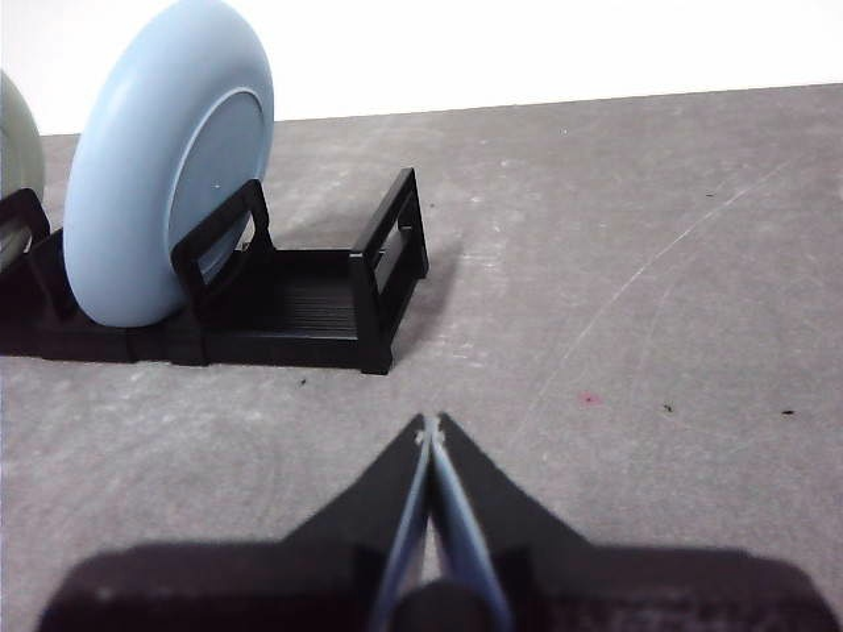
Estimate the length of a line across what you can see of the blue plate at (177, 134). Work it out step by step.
Physical size: about 17.2 cm
Opposite edges: (78, 299), (248, 25)
Size in the image = sqrt((248 - 78)^2 + (299 - 25)^2) = 322 px
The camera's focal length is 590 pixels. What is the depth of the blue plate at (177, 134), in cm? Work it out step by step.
Depth = focal length * physical size / size in the image = 590 * 17.2 / 322 = 31.5 cm
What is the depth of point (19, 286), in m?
0.45
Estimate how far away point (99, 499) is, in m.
0.28
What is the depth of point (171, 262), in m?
0.33
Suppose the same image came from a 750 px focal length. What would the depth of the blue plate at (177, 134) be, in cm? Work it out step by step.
Depth = focal length * physical size / size in the image = 750 * 17.2 / 322 = 40.1 cm
